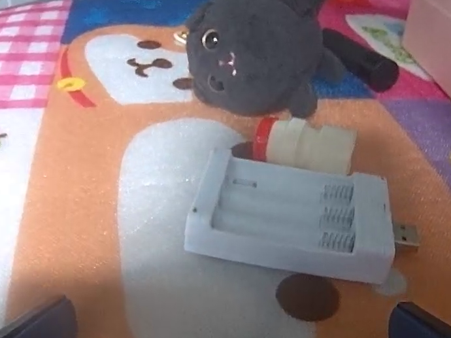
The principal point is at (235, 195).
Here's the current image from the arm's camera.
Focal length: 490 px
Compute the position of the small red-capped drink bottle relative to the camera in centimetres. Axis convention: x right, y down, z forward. [3.4, -1.9, 21.0]
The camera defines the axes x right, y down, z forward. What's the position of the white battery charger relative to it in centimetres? [2.1, 1.2, 18.8]
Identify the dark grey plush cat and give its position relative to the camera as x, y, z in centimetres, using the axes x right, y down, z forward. [1.1, -6.1, 22.0]
